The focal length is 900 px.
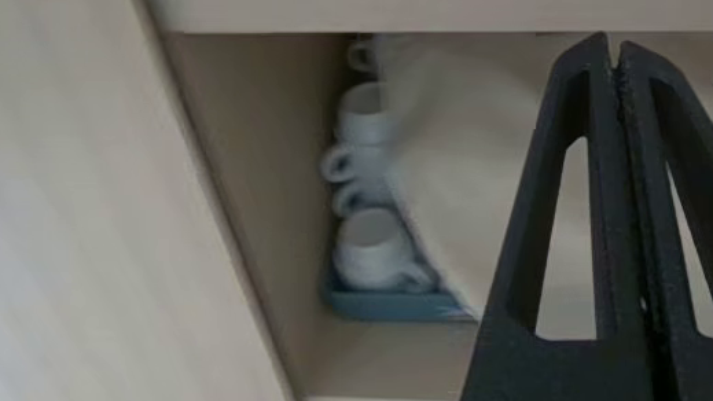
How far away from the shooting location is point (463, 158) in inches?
29.92

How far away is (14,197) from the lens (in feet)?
2.235

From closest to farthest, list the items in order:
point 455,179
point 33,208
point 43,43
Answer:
point 43,43 → point 33,208 → point 455,179

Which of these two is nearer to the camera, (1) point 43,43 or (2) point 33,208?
(1) point 43,43

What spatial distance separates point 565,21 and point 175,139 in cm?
26.4

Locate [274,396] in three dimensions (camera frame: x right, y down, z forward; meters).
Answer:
(-0.063, 0.161, 0.799)

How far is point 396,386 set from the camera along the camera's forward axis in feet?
2.663

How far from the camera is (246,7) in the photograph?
538mm

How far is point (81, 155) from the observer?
63.7cm

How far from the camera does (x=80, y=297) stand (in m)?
0.753

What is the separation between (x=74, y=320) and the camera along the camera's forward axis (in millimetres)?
776

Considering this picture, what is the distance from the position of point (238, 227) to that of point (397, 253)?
0.642 ft

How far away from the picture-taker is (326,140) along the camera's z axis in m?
0.858

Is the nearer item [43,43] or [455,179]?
[43,43]

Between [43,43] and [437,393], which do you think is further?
[437,393]

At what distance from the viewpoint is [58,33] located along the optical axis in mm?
566

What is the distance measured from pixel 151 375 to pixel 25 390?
5.07 inches

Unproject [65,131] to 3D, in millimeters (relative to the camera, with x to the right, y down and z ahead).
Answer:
(-182, -47, 625)

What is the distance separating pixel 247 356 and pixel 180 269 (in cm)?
10.5

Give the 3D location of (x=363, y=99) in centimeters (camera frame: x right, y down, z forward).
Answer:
(0.9, -9.4, 83.3)

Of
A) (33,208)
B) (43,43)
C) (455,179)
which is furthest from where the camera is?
(455,179)

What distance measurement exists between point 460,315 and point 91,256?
0.317 meters
